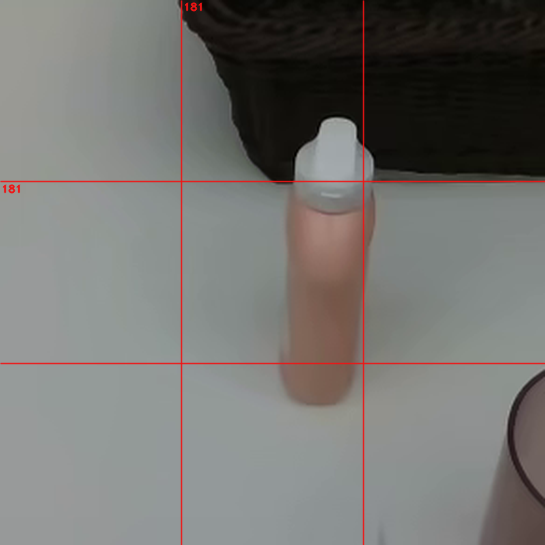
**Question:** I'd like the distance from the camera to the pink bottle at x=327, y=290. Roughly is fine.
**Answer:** 16 in

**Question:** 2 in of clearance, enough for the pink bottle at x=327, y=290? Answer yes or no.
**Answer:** Yes

